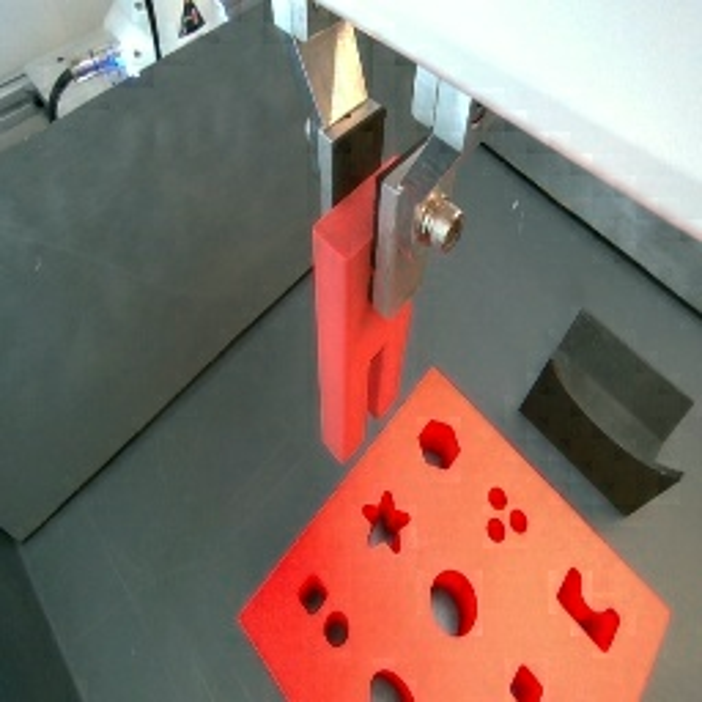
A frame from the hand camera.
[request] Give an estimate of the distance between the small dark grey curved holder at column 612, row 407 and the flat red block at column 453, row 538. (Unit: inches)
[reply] about 9.1 inches
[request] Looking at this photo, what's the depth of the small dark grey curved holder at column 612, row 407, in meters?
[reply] about 0.442 meters
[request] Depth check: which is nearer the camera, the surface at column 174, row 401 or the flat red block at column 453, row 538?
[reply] the flat red block at column 453, row 538
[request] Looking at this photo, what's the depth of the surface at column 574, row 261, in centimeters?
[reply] about 52.6 centimeters
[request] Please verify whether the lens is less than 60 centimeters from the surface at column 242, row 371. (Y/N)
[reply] Y
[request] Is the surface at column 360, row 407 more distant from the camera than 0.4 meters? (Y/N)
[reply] N
